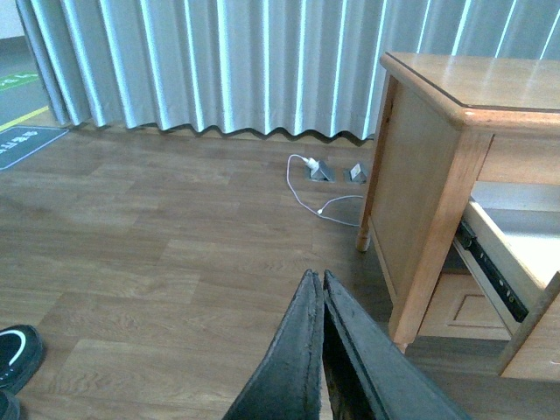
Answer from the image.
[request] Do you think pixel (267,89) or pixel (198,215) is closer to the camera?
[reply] Pixel (198,215).
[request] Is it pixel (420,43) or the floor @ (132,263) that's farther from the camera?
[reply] Pixel (420,43).
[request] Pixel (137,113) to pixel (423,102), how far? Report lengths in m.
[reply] 1.54 m.
